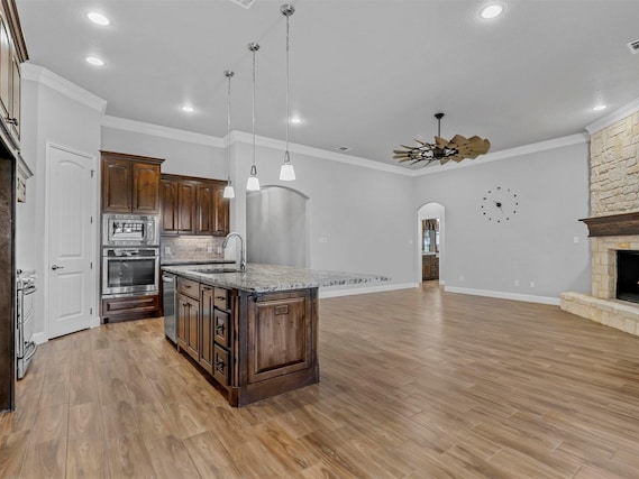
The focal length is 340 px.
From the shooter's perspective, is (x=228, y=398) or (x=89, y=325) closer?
(x=228, y=398)

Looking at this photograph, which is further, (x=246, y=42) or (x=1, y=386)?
(x=246, y=42)

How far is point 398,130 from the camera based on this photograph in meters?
6.21

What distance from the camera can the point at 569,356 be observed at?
3555mm

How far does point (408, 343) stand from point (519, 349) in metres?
1.22

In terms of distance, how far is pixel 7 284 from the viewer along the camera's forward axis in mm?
2507

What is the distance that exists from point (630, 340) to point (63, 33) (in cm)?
718

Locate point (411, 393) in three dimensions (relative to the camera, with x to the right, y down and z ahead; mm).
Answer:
(742, 1234, 2743)

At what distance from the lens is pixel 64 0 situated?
3.03 metres

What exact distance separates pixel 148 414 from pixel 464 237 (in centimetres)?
744

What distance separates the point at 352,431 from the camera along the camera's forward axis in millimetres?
2207

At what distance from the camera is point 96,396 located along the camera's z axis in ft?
9.09

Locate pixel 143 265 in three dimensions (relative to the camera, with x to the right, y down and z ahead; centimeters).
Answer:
(-272, 40, 544)

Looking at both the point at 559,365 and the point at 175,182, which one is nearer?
the point at 559,365

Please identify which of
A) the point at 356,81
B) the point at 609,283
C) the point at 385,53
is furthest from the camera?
the point at 609,283

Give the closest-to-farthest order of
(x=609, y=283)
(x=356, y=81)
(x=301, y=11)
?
(x=301, y=11)
(x=356, y=81)
(x=609, y=283)

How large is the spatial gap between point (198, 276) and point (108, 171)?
3.14 meters

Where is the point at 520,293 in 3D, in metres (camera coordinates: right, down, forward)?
(4.19, 1.12, 7.03)

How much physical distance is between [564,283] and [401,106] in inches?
182

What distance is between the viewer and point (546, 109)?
512 cm

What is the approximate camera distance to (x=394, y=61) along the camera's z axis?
3858 millimetres

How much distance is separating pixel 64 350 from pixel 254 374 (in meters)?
2.67

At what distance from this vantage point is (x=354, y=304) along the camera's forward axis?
22.0 feet
